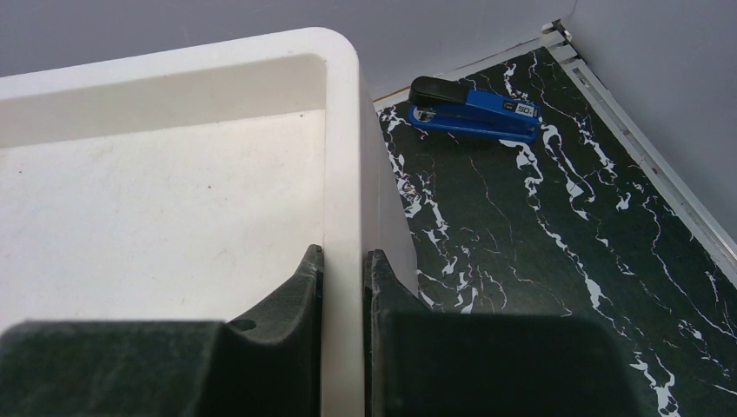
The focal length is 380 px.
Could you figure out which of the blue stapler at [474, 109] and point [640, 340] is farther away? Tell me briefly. I think the blue stapler at [474, 109].
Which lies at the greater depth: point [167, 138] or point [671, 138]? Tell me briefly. That's point [671, 138].
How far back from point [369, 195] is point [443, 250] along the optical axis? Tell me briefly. The gap is 259mm.
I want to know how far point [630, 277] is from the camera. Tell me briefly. The camera is 360mm from point [630, 277].
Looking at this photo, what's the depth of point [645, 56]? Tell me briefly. That's 410mm.
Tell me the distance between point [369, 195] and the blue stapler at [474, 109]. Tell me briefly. Roughly 321mm in a straight line.
